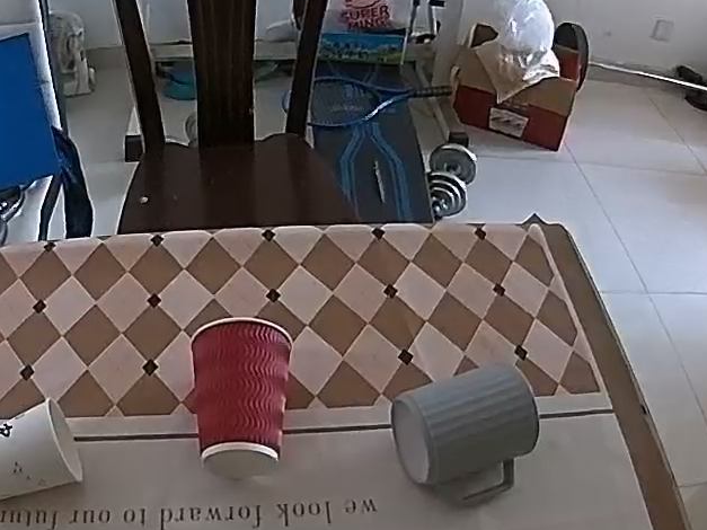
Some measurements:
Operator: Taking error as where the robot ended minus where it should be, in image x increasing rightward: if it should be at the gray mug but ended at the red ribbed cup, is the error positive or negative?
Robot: negative
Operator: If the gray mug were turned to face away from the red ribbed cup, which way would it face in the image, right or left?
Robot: right
